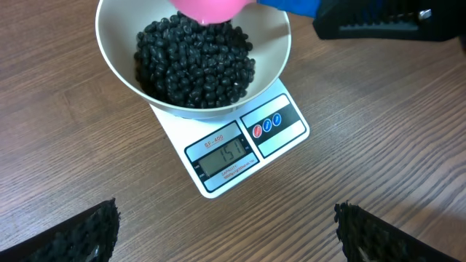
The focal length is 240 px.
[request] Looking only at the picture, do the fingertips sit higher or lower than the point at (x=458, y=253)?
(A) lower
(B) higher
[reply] (B) higher
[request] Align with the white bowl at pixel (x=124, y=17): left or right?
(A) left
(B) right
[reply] (A) left
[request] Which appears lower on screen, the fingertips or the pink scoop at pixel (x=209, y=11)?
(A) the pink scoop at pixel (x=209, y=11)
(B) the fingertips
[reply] (B) the fingertips
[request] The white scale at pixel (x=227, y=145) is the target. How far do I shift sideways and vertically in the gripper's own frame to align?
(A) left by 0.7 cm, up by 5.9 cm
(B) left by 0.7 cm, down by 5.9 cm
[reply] (B) left by 0.7 cm, down by 5.9 cm
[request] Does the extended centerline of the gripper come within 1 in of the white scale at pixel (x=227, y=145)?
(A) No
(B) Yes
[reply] (A) No
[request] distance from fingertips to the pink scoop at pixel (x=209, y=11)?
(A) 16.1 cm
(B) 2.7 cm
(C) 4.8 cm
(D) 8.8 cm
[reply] (A) 16.1 cm
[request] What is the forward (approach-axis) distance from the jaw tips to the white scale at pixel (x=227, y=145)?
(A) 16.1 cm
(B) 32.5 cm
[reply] (A) 16.1 cm
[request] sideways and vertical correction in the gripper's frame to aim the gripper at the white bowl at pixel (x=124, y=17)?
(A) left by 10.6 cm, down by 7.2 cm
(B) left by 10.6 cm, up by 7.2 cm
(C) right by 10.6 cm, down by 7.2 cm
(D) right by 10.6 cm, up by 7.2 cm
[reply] (B) left by 10.6 cm, up by 7.2 cm
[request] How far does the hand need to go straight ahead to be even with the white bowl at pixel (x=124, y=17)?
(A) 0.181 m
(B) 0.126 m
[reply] (A) 0.181 m
